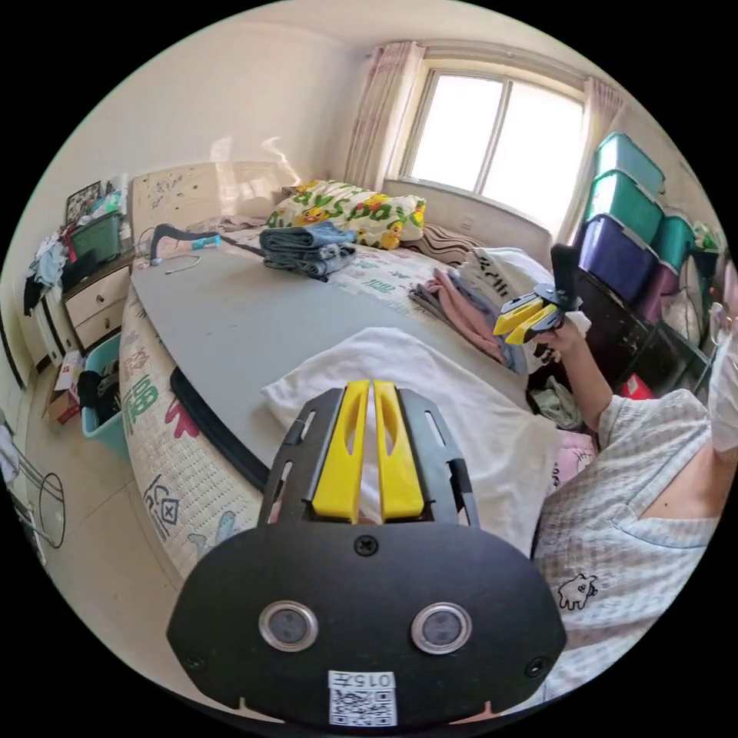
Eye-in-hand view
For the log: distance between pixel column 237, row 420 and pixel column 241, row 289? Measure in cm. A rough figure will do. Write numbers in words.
forty-nine centimetres
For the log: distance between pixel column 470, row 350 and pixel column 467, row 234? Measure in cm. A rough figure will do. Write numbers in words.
one hundred seventy-two centimetres
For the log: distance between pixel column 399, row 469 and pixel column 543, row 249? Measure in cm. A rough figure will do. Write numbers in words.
two hundred fifteen centimetres
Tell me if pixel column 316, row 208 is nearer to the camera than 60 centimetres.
no
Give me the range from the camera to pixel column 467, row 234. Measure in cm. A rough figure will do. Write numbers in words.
one hundred fifty-nine centimetres
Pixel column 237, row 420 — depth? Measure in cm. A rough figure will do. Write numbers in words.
twenty-seven centimetres
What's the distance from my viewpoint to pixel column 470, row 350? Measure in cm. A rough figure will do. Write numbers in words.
fifty-four centimetres
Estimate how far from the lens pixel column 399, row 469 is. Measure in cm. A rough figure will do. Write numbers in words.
seven centimetres
